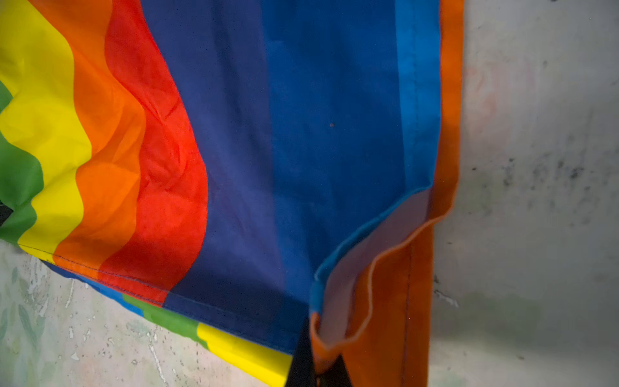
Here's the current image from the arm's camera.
Which is the closer of the two, the point at (242, 119) or the point at (123, 143)?
the point at (242, 119)
Judging by depth only, is the point at (113, 97) nearer to the viewer than the point at (372, 126)?
no
How far does the point at (527, 150) lie from the point of view of this shot? No need to be exact. Say it as you would aloud.
four inches
camera to the point at (565, 346) distance pls
No need to be exact. Say it as you would aloud.
four inches
Tell me the distance between the camera and the point at (335, 19). No need to be exact. Say it as you would aloud.
four inches
